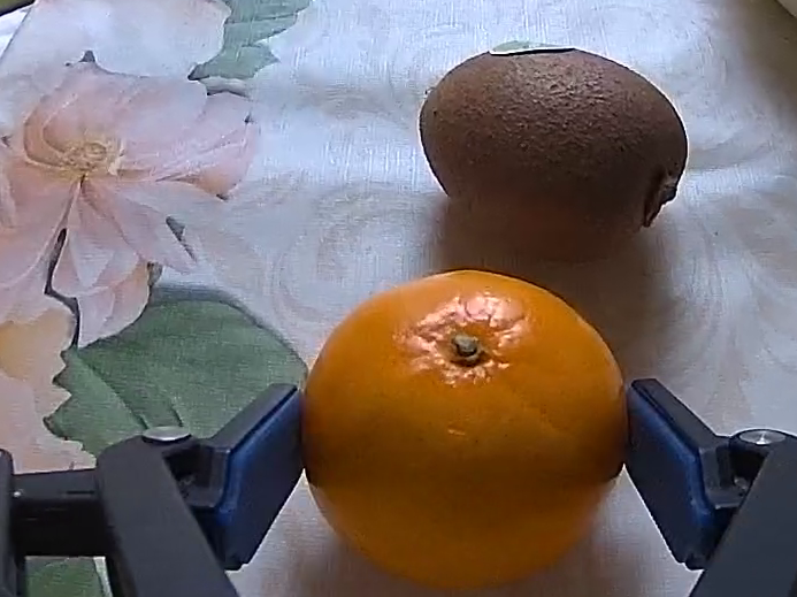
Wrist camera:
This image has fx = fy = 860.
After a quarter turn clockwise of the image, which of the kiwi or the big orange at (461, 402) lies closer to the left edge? the big orange
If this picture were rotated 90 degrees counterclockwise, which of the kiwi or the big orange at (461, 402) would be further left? the kiwi
